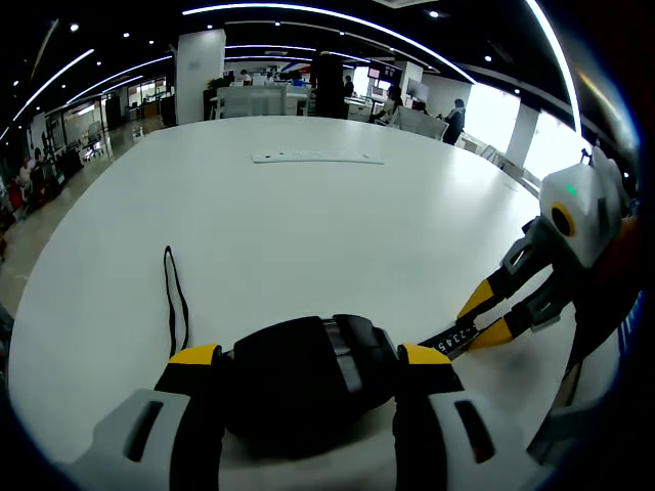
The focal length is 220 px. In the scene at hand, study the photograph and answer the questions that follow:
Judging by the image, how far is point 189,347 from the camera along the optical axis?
0.425 ft

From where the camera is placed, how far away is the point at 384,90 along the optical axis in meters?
2.872

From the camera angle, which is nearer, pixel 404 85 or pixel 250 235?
pixel 250 235

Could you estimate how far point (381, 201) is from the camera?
32.5 cm

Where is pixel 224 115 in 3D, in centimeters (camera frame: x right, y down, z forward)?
(-67.4, -97.4, 121.6)

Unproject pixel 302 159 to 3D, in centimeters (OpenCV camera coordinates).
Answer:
(-3.3, -18.6, 40.9)

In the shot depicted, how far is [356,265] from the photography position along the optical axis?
215mm

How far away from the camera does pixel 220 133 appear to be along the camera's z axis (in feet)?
1.807

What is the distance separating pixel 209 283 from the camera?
174mm

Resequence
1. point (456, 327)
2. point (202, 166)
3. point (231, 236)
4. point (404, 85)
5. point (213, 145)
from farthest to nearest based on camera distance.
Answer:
point (404, 85)
point (213, 145)
point (202, 166)
point (231, 236)
point (456, 327)

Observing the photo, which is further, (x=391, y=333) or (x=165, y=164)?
(x=165, y=164)

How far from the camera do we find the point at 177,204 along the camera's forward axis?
255 mm

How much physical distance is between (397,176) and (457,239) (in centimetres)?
20.8

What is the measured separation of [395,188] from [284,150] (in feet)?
0.832

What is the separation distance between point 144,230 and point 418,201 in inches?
16.87

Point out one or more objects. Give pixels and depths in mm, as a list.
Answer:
- tape measure (307, 387): 65 mm

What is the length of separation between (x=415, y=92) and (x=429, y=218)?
15.717 feet

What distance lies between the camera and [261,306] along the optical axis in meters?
0.167
